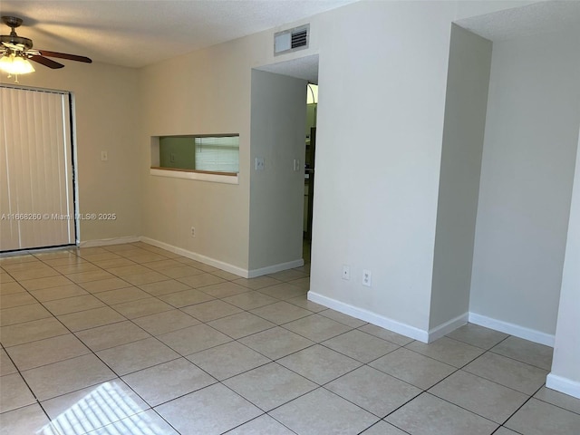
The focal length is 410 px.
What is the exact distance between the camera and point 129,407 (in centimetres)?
202

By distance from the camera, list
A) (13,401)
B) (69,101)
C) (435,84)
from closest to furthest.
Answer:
(13,401) < (435,84) < (69,101)

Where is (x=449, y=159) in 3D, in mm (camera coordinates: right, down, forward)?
(1055, -388, 2734)

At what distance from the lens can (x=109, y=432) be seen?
1.84 meters

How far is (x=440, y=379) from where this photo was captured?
2.37 m

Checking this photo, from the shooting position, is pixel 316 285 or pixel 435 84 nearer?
pixel 435 84

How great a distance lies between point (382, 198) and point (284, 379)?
1.43m

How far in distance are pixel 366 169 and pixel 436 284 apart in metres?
0.95

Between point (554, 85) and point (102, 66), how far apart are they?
5.03m

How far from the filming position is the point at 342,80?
3189mm

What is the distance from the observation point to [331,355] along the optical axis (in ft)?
8.62

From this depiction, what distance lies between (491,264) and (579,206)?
1.04m

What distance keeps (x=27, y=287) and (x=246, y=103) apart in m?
2.66

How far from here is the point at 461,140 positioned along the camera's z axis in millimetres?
2828

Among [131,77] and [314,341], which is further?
[131,77]

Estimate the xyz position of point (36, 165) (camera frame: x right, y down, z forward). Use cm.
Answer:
(-308, -63, 502)

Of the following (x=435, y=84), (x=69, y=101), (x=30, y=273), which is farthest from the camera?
(x=69, y=101)

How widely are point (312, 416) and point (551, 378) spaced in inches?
54.3

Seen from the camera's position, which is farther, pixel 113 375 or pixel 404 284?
pixel 404 284

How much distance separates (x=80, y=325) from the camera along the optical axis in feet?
9.75

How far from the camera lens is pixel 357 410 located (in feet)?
6.71

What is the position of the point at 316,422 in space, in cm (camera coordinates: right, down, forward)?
(13, 97, 194)

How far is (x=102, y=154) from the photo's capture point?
5.48m
